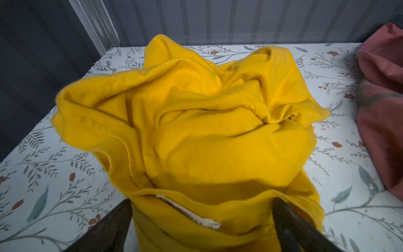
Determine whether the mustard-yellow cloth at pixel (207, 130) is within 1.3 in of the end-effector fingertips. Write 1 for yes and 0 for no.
0

